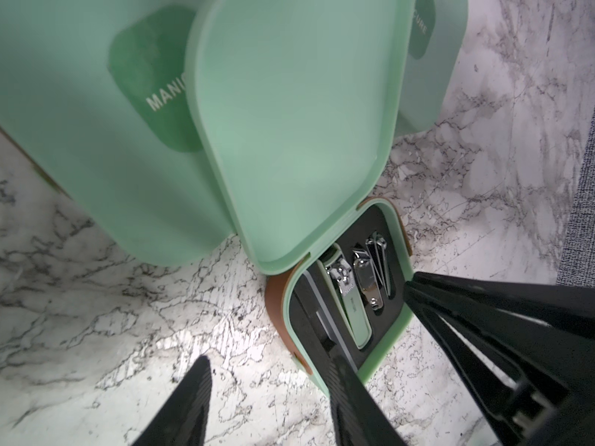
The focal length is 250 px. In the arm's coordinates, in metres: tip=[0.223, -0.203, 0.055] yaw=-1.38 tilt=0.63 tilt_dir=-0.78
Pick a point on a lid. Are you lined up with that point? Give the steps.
Lid: pixel (296, 67)
Spot straight below the gripper: (220, 318)
Error right in the image: about 0.009 m
Error up in the image: about 0.100 m
Image right, in the arm's axes = (cos(yaw), sin(yaw)) = (cos(-1.38), sin(-1.38)) = (0.190, -0.982)
Image up, in the arm's axes = (-sin(yaw), cos(yaw)) = (0.982, 0.190)
Move = error right * image right + error up * image up = 0.009 * (0.190, -0.982) + 0.100 * (0.982, 0.190) = (0.100, 0.010) m
Goal = tip + move = (0.223, -0.203) + (0.100, 0.010) = (0.323, -0.193) m
Distance to move = sqrt(0.100^2 + 0.010^2) = 0.100 m
Lined up (within 0.02 m)? 0.100 >= 0.02, so no
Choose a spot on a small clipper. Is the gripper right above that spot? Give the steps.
Small clipper: pixel (365, 270)
Spot straight below the gripper: (220, 318)
Error right in the image: about 0.097 m
Error up in the image: about 0.013 m
Image right, in the arm's axes = (cos(yaw), sin(yaw)) = (cos(-1.38), sin(-1.38)) = (0.190, -0.982)
Image up, in the arm's axes = (-sin(yaw), cos(yaw)) = (0.982, 0.190)
Move = error right * image right + error up * image up = 0.097 * (0.190, -0.982) + 0.013 * (0.982, 0.190) = (0.031, -0.093) m
Goal = tip + move = (0.223, -0.203) + (0.031, -0.093) = (0.254, -0.296) m
Distance to move = sqrt(0.031^2 + (-0.093)^2) = 0.098 m
Lined up (within 0.02 m)? 0.098 >= 0.02, so no
